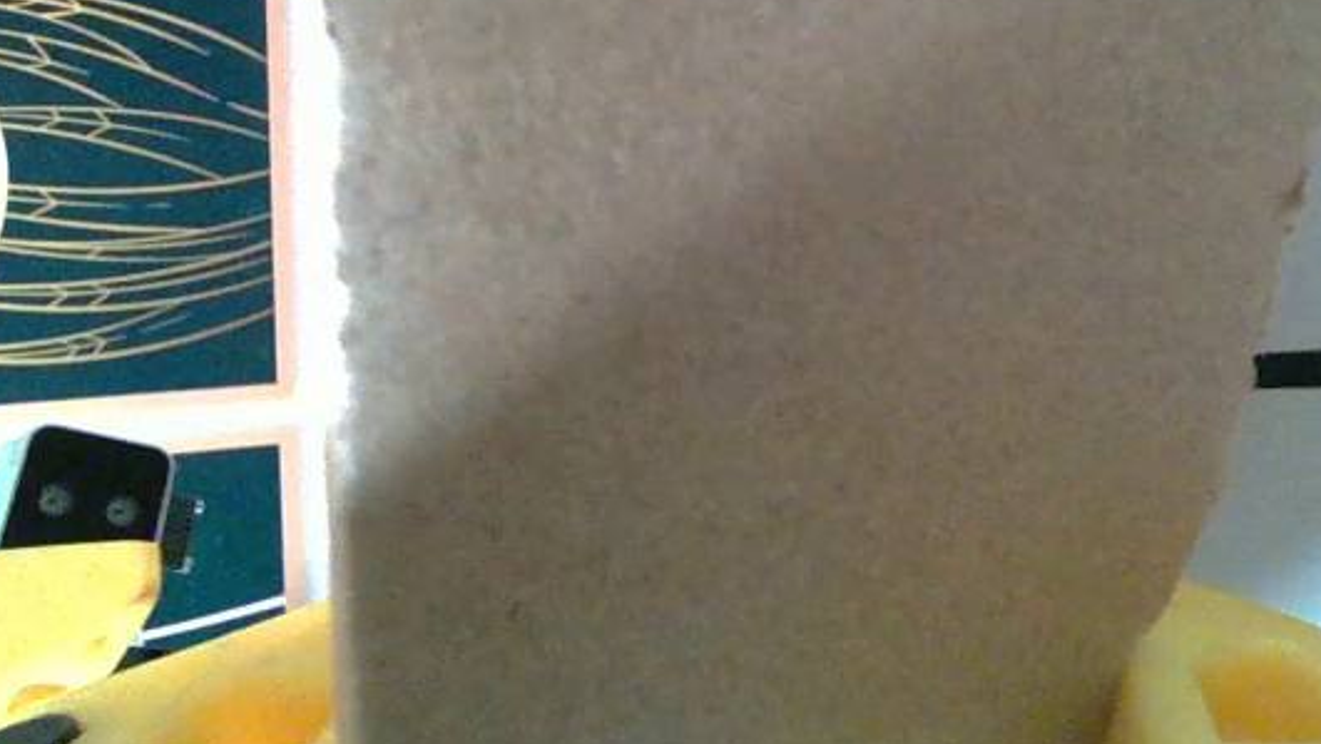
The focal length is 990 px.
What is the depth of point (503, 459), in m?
0.06
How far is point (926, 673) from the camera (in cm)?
6.6
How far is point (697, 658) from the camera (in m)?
0.06
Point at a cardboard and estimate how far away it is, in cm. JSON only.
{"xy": [837, 23], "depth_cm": 5.1}
